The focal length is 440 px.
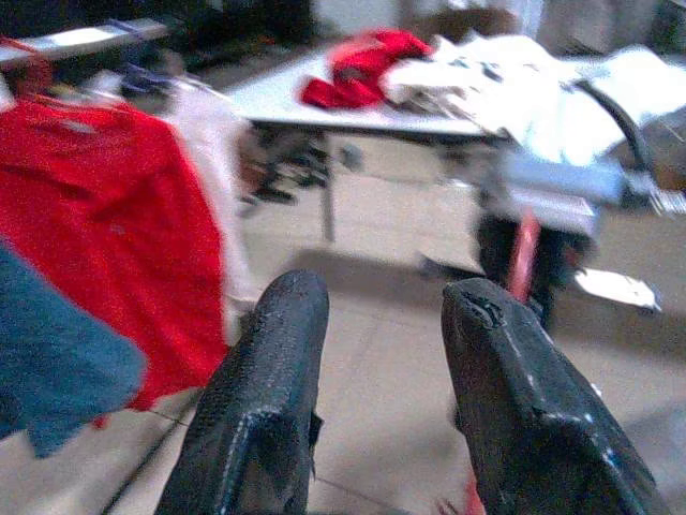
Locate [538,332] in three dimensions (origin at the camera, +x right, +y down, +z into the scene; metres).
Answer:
(0.032, 0.012, 0.072)

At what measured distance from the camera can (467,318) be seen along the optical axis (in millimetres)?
79

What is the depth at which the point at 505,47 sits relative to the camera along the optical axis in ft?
3.287

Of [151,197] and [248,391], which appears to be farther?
[151,197]

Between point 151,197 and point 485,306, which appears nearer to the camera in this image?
point 485,306

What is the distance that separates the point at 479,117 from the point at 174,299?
0.661 m

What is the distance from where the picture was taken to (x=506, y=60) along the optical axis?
0.945 meters

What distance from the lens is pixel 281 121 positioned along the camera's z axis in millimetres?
886

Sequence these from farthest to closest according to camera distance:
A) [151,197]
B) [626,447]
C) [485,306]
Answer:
1. [151,197]
2. [485,306]
3. [626,447]

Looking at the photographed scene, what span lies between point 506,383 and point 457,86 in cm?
85.2

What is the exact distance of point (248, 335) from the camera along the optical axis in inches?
2.77

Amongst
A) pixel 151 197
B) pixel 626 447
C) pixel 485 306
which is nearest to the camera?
pixel 626 447

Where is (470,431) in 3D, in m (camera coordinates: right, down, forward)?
(0.023, 0.031, 0.080)

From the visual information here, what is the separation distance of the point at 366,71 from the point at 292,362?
0.933 meters

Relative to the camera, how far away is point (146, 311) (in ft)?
2.624

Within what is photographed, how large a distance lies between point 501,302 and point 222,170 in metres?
0.852

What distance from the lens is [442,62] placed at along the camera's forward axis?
922 millimetres

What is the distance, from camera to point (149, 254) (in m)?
0.755

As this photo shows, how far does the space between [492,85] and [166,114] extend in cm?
62.1

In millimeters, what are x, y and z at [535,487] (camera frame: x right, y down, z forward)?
(27, 33, 63)

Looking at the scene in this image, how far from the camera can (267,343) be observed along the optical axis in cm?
6.7

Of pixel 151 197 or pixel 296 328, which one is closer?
pixel 296 328

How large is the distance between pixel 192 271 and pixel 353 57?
0.547 meters
